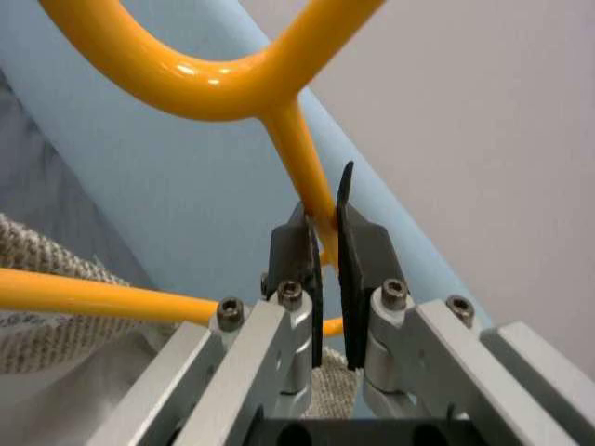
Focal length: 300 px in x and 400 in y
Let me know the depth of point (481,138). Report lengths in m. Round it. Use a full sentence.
Seen from the camera, point (481,138) lies at a depth of 0.55 meters.
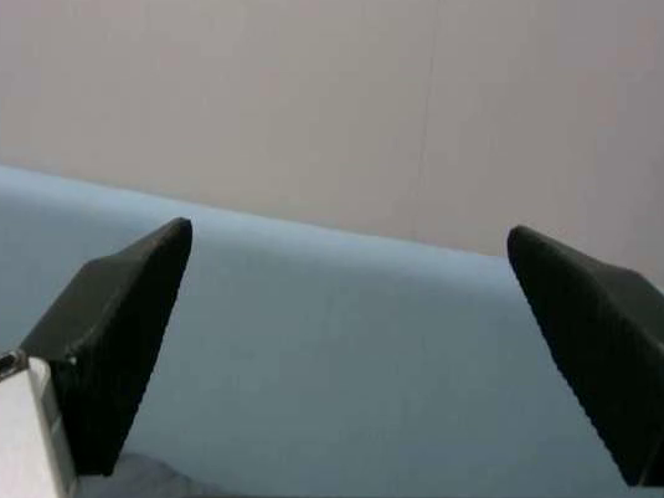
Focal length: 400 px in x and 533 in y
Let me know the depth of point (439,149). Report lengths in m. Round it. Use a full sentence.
Seen from the camera, point (439,149) lies at a depth of 0.45 meters.
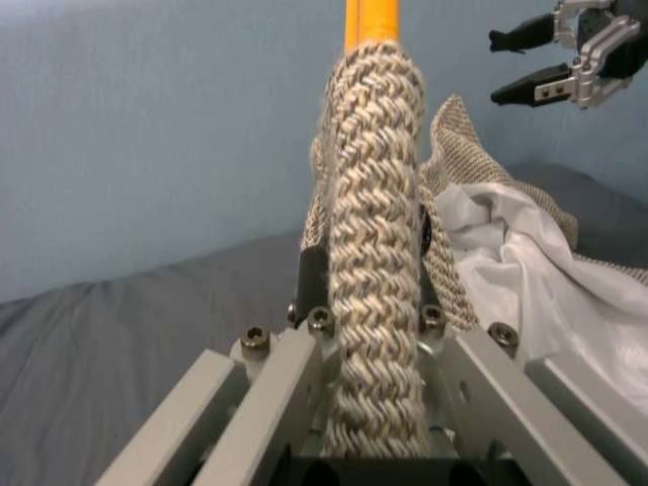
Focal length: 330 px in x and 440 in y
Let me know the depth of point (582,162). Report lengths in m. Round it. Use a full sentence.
Seen from the camera, point (582,162) lies at a depth of 0.67 meters.
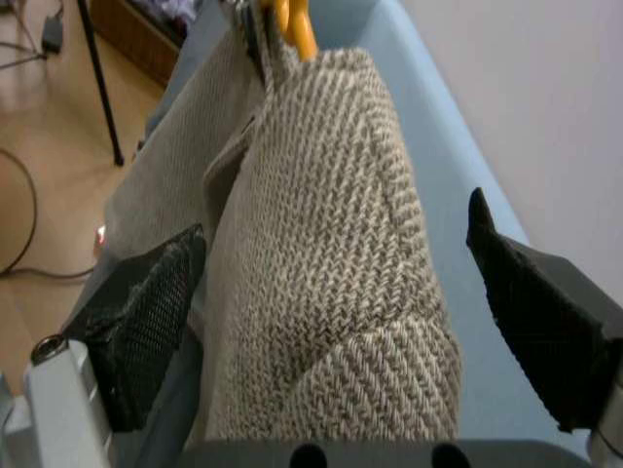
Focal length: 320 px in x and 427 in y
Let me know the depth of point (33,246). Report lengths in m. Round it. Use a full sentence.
Seen from the camera, point (33,246) lies at a depth of 0.85 meters.
